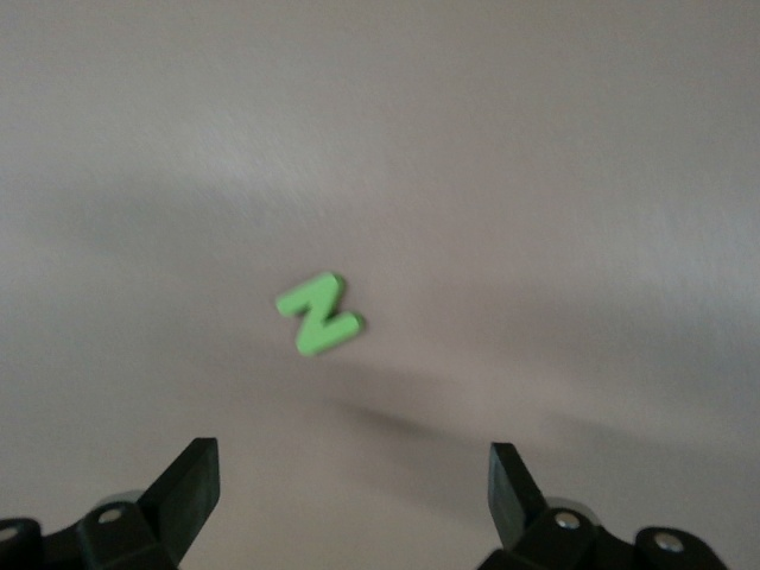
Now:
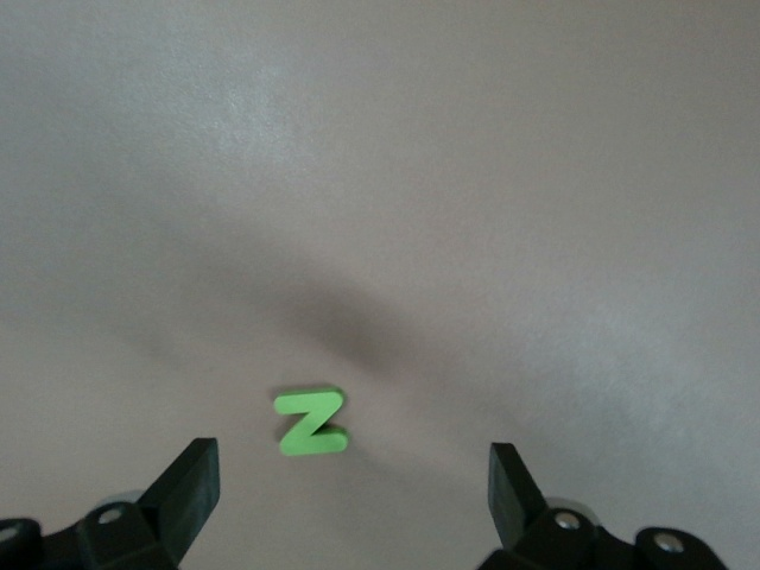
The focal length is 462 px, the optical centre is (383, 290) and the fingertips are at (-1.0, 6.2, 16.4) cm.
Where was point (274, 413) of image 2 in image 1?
[279, 317]
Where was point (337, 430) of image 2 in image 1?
[347, 314]
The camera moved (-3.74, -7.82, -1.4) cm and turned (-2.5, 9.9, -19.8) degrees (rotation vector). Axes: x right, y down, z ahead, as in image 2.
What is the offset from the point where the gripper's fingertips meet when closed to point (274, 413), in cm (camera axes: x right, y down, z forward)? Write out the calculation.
Match in image 1: (279, 317)
Lens distortion: small
Without the rotation = (279, 317) rotated by (2.5, -9.9, 19.8) degrees = (193, 245)
Parallax in y = 245 - 413 = -168 px
Pixels from centre = 245 - 290 = -45 px
Depth = (focal length * move down - pixels from centre * move ahead) / parallax = (462 * (-7.82) - (-45) * (-1.4)) / (-168) = (-3612.84 - 63) / (-168) = -3675.84 / (-168) = 21.9 cm
Right of the camera = (x - centre x) * depth / focal length = (274 - 383) * 21.9 / 462 = -5.2 cm
Down from the camera = (y - centre y) * depth / focal length = (413 - 290) * 21.9 / 462 = 5.8 cm
Offset = (right, down, depth) - fingertips = (-5.2, 5.8, 21.9) - (-1.0, 6.2, 16.4) = (-4.2, -0.4, 5.5) cm
Between the fingers? no
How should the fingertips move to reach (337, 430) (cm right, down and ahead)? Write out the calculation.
Match in image 1: (347, 314)
Lens distortion: small
Without the rotation = (347, 314) rotated by (2.5, -9.9, 19.8) degrees = (264, 267)
Parallax in y = 267 - 430 = -163 px
Pixels from centre = 267 - 290 = -23 px
Depth = (focal length * move down - pixels from centre * move ahead) / parallax = (462 * (-7.82) - (-23) * (-1.4)) / (-163) = (-3612.84 - 32.2) / (-163) = -3645.04 / (-163) = 22.4 cm
Right of the camera = (x - centre x) * depth / focal length = (337 - 383) * 22.4 / 462 = -2.2 cm
Down from the camera = (y - centre y) * depth / focal length = (430 - 290) * 22.4 / 462 = 6.8 cm
Offset = (right, down, depth) - fingertips = (-2.2, 6.8, 22.4) - (-1.0, 6.2, 16.4) = (-1.2, 0.6, 6.0) cm
Between the fingers? no
